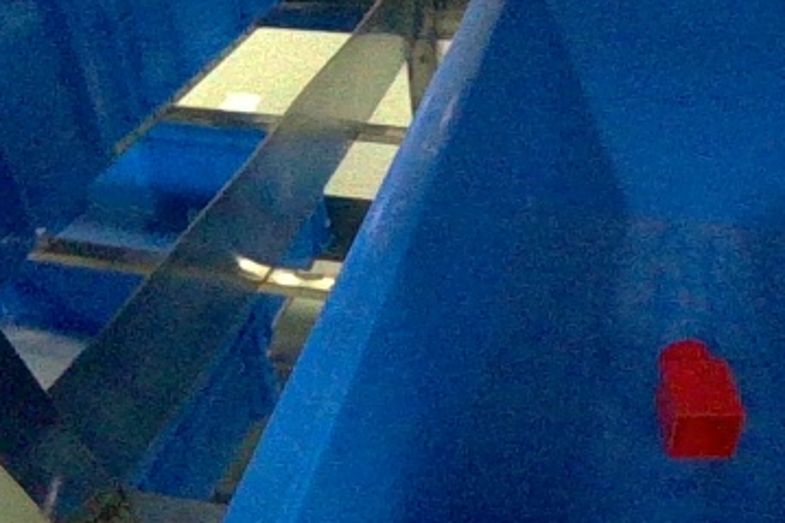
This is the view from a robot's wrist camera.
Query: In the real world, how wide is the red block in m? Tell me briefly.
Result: 0.040 meters, roughly.
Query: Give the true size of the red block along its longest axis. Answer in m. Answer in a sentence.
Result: It measures roughly 0.059 meters.
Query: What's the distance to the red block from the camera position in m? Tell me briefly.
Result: 0.412 meters or so.
